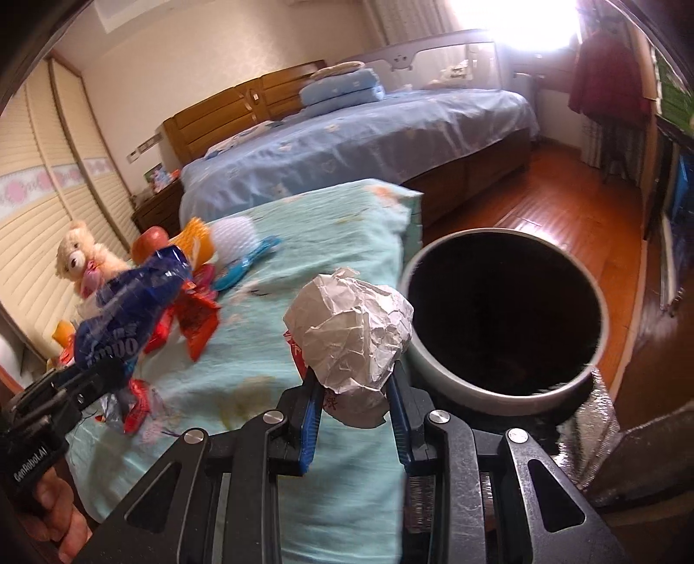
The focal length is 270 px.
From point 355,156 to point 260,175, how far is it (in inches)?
10.32

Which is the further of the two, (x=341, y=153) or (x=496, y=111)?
(x=496, y=111)

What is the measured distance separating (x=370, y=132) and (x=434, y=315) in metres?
0.607

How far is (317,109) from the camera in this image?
1.467 meters

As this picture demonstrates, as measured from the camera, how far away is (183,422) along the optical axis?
0.165m

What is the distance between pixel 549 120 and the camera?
1.430 m

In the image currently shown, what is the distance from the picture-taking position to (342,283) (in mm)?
108

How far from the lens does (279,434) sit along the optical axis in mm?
73

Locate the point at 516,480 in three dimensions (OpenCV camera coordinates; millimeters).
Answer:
(43, 48, 48)

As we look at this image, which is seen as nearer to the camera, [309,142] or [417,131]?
[309,142]

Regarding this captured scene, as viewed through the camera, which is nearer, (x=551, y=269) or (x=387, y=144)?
(x=551, y=269)

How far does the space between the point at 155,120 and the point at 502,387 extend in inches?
112.75

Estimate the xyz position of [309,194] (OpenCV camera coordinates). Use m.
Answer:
(-0.069, -0.163, 0.395)

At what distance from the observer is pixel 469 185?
104.9 cm

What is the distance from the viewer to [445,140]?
0.801 metres

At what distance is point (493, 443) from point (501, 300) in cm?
28.0

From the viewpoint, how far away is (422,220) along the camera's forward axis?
989 millimetres

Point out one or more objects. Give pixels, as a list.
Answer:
- round bin [503, 391]
- teddy bear [83, 260]
